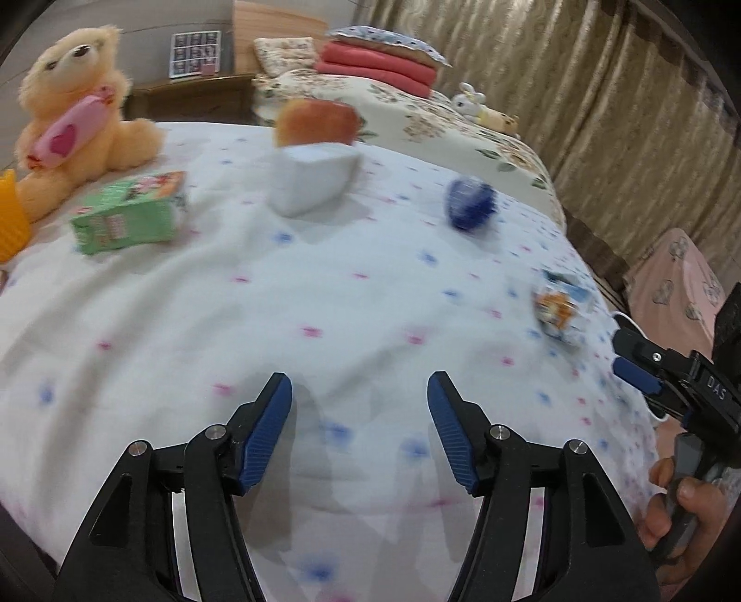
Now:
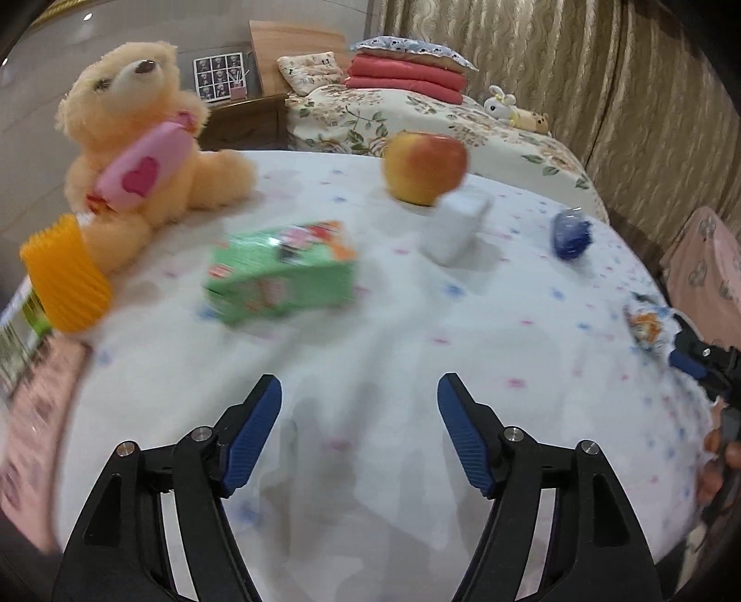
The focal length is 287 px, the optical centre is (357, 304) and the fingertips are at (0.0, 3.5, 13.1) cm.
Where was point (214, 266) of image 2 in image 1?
[83, 207]
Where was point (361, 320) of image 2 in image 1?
[176, 254]
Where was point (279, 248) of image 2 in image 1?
[128, 193]
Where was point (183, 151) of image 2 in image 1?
[99, 120]
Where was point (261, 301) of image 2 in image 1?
[107, 235]
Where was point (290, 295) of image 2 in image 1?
[124, 229]
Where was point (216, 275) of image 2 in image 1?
[80, 213]
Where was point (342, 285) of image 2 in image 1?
[163, 223]
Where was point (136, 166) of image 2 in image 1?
[61, 132]
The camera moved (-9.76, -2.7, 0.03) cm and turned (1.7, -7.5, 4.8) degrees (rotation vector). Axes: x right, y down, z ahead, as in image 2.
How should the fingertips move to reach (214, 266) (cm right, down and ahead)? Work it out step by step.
In image 1: (83, 207)
Lens distortion: too large to triangulate
Estimated depth ≈ 14.6 cm
Right of the camera ≈ -8.0 cm
Down from the camera ≈ -2.1 cm
From the fingertips = (right, down, depth) − fingertips = (-8.0, -2.1, 14.6) − (0.0, 3.5, 13.1) = (-8.0, -5.6, 1.5) cm
Is that point where the fingertips would close? no
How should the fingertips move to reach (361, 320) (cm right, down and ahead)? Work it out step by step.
In image 1: (176, 254)
Lens distortion: too large to triangulate
Estimated depth ≈ 16.8 cm
Right of the camera = (x − centre x) × depth / focal length = (361 − 357) × 16.8 / 287 = 0.2 cm
Down from the camera = (y − centre y) × depth / focal length = (320 − 304) × 16.8 / 287 = 0.9 cm
From the fingertips = (right, down, depth) − fingertips = (0.2, 0.9, 16.8) − (0.0, 3.5, 13.1) = (0.2, -2.6, 3.7) cm
Is that point where the fingertips would close? no
